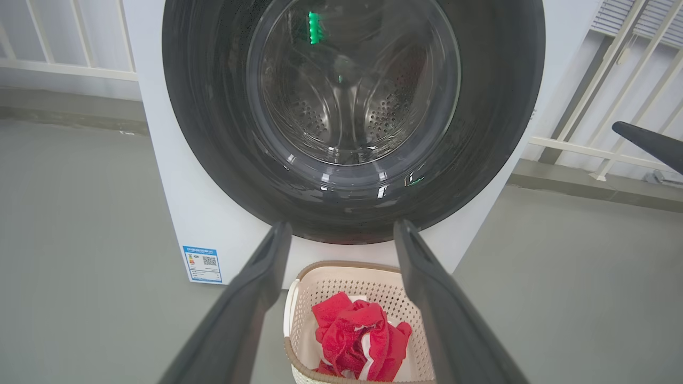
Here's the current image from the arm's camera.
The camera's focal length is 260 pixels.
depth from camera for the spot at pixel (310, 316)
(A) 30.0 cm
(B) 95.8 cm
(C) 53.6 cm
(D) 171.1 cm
(C)
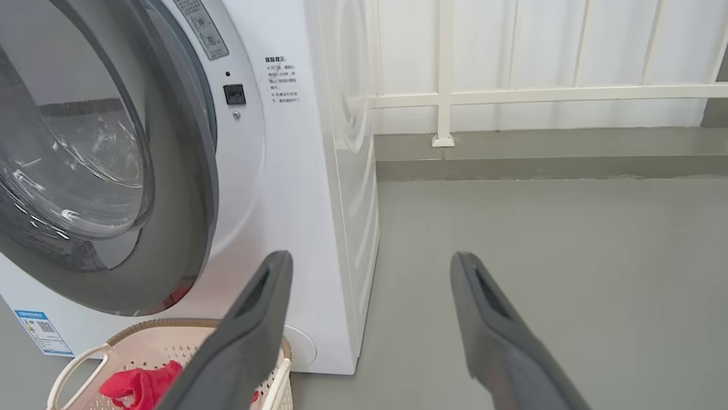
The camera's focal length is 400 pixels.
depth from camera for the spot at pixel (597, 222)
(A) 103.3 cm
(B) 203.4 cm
(A)
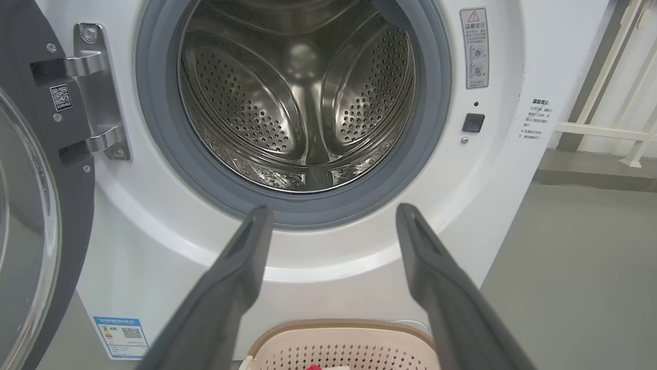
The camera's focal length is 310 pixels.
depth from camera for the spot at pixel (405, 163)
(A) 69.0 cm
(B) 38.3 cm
(B)
